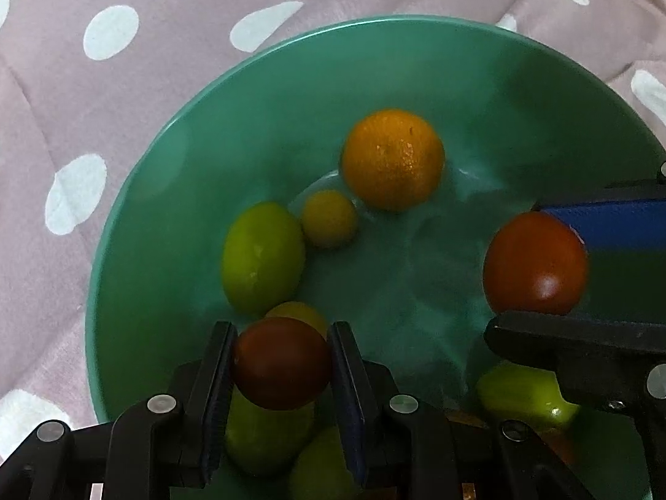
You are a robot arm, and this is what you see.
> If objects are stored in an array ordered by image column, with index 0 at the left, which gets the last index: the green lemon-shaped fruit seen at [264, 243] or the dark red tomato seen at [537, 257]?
the dark red tomato
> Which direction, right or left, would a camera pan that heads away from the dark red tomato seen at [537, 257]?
left
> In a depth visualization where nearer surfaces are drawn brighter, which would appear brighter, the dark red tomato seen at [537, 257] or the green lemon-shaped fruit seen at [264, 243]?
the dark red tomato
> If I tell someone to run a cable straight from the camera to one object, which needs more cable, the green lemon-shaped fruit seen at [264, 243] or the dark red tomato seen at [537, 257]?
the green lemon-shaped fruit
